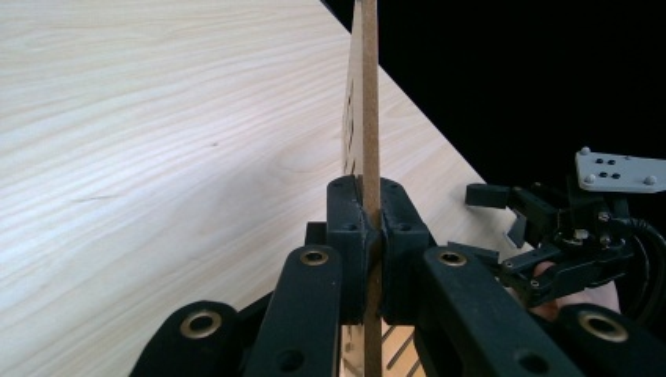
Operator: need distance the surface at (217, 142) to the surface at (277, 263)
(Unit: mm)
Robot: Estimated: 110 millimeters.
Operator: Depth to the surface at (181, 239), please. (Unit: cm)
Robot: The surface at (181, 239) sits about 22.6 centimeters away.
